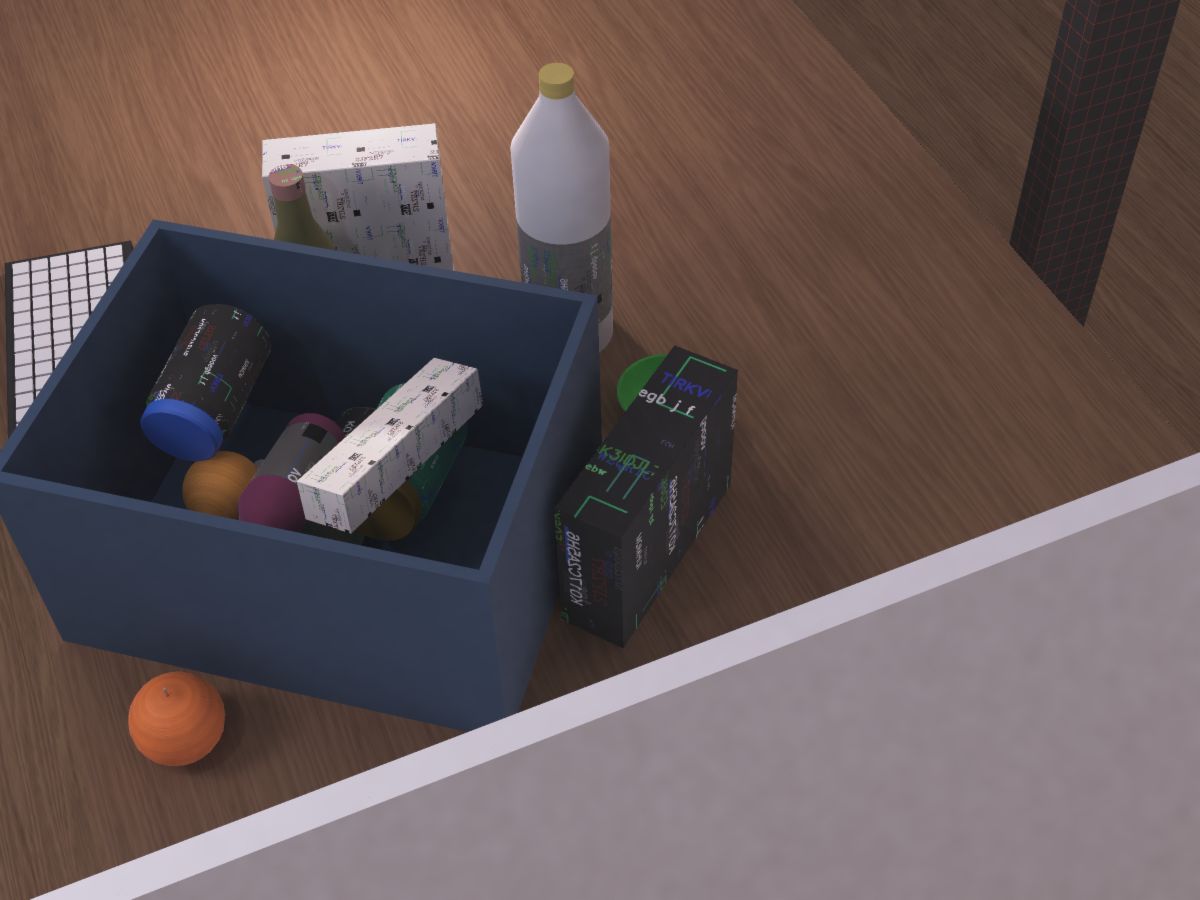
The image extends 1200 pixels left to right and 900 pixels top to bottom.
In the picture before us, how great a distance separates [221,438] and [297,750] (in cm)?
26.5

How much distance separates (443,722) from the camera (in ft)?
4.30

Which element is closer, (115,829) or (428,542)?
(115,829)

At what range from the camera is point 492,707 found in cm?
127.2

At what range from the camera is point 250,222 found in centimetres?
172.2

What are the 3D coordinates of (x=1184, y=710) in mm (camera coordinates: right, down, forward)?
(431, 192, 1186)

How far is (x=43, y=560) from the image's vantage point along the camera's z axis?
128.2 centimetres

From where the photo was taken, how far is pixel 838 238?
5.532 feet

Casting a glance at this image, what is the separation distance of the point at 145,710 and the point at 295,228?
45.0 cm

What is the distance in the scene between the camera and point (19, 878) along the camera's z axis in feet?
7.34

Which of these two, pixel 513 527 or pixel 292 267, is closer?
pixel 513 527

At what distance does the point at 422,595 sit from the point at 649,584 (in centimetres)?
25.3

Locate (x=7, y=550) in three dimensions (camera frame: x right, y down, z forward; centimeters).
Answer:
(-96.1, 16.3, 260.7)

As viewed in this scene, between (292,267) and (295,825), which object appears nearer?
(295,825)

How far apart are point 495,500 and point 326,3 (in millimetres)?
824

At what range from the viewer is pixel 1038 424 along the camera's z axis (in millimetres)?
1514

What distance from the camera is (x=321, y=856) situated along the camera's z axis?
0.82 m

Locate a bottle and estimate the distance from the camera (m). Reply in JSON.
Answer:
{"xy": [564, 195], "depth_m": 1.417}
